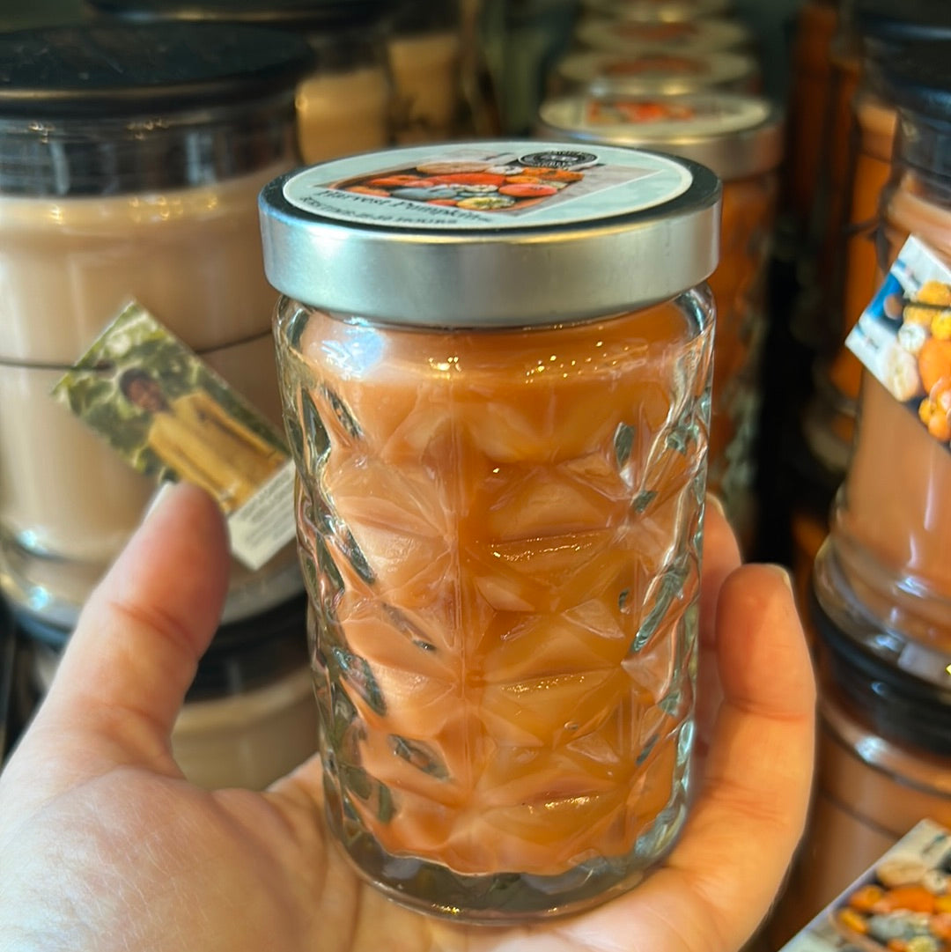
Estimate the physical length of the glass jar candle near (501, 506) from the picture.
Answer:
0.142 m.
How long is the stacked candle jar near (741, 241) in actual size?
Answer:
0.116 m.
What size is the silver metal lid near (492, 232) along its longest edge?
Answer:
0.078 m.
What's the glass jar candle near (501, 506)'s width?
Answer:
0.073 m.
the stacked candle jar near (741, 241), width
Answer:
0.063 m.
